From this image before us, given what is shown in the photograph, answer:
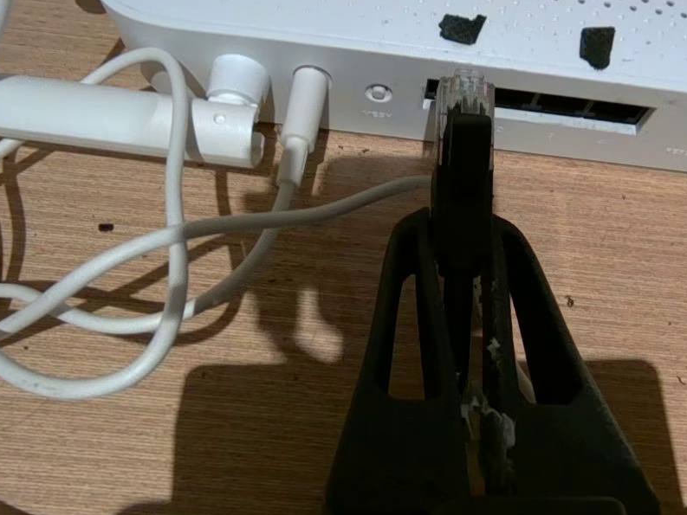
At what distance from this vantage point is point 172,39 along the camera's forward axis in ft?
0.414

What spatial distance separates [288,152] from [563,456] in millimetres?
84

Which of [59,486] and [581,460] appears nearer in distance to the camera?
[581,460]

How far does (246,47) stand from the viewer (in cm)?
12.5

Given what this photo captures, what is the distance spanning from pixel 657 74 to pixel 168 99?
0.108 meters

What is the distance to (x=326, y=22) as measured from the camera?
122 mm

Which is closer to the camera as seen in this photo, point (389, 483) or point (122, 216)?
point (389, 483)

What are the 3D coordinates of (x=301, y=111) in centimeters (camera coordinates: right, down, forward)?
(-0.9, -3.3, 12.8)

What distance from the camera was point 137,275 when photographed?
140mm

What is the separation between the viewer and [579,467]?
0.229ft

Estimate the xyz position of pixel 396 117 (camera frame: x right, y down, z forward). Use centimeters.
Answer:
(1.4, -3.5, 14.1)

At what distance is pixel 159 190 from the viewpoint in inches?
5.81

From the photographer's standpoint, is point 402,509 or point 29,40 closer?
point 402,509

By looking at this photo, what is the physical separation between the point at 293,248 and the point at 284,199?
0.019 meters

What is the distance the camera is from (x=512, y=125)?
0.137 m

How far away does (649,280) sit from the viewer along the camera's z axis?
0.135m

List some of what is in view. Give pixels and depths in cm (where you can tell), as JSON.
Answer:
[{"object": "router", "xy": [510, 33], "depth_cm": 12.0}, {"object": "ethernet cable", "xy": [464, 96]}, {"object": "thin white cord", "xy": [172, 241]}]

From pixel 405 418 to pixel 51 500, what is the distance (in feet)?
0.280
